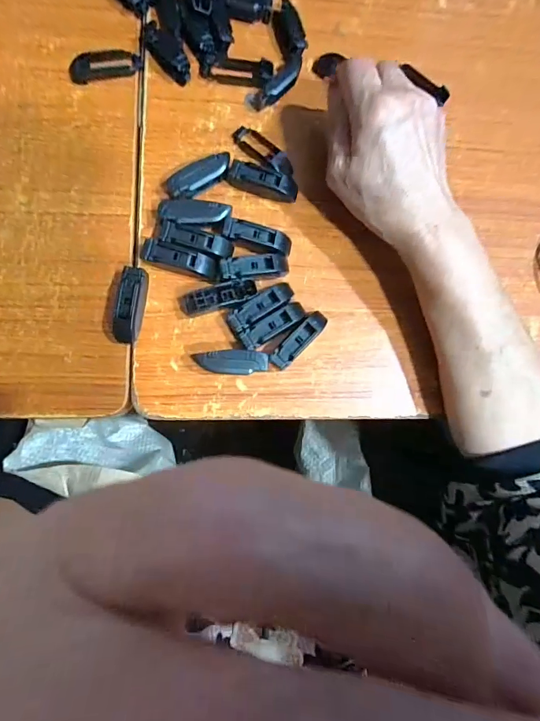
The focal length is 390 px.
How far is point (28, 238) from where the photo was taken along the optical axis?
0.302m

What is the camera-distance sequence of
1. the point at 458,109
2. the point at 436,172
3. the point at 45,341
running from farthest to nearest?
1. the point at 458,109
2. the point at 45,341
3. the point at 436,172

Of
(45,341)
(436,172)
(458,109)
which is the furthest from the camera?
(458,109)

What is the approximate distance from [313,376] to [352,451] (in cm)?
12.4

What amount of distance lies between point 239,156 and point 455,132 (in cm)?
19.6

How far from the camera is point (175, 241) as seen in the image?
0.293 meters

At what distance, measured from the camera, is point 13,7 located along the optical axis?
31.9 cm

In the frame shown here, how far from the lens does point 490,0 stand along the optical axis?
368 mm

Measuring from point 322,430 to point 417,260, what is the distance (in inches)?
8.19

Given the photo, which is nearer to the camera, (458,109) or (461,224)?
(461,224)

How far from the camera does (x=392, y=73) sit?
0.265 meters

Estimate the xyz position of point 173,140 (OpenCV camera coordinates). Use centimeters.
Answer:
(-7.9, -17.9, 31.9)

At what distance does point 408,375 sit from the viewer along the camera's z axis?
32.0 cm

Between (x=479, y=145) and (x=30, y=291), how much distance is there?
40.0cm

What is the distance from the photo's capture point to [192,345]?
0.991ft

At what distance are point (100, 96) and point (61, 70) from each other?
0.130 ft

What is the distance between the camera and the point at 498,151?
1.164 ft

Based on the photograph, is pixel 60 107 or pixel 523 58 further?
pixel 523 58

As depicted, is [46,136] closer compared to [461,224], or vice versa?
[461,224]

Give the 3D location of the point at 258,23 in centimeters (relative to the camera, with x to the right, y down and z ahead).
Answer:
(-1.0, -29.1, 33.9)

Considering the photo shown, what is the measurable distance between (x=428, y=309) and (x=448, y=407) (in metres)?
0.078

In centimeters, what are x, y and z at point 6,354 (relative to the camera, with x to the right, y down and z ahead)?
(-19.6, -0.5, 29.1)

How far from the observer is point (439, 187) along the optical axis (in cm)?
26.6
